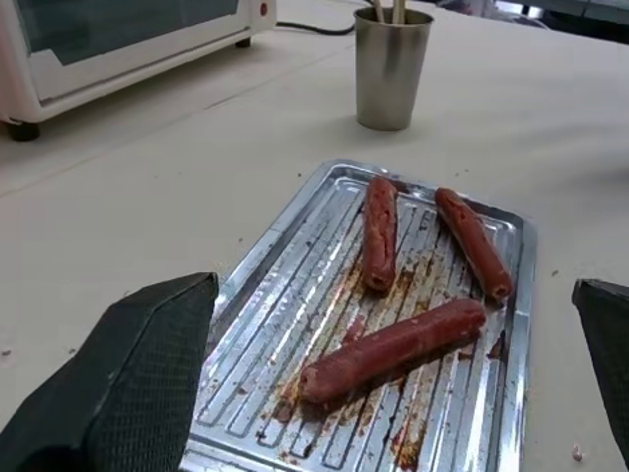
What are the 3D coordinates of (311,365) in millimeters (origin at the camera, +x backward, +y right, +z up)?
(-207, -1, -51)

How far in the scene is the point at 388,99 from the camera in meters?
0.424

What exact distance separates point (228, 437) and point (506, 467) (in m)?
0.102

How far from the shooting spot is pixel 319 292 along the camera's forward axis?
0.872ft

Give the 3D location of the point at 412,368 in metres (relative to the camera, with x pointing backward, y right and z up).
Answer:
(-0.222, 0.042, -0.057)

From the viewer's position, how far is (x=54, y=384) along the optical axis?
0.066 meters

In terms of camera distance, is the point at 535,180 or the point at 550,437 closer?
the point at 550,437

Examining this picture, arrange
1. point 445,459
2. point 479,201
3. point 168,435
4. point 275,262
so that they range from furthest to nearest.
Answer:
point 479,201 > point 275,262 > point 445,459 > point 168,435

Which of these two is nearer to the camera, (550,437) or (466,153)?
(550,437)

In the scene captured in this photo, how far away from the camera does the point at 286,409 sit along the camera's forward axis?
0.205 meters

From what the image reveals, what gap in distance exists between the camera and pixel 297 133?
426mm

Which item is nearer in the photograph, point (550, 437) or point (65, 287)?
point (550, 437)

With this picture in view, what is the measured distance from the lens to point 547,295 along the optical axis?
26.5cm

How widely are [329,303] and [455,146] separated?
219 millimetres

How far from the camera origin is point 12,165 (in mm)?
366

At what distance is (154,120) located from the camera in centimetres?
43.5

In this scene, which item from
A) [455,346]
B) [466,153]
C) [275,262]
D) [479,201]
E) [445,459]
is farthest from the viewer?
[466,153]

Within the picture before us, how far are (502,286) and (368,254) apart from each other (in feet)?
0.230

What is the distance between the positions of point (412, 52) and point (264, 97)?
145 millimetres

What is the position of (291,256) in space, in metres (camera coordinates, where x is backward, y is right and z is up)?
(-0.287, -0.012, -0.012)

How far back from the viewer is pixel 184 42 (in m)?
0.499

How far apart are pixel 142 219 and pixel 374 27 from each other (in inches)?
8.77

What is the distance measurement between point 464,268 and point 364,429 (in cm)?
12.0
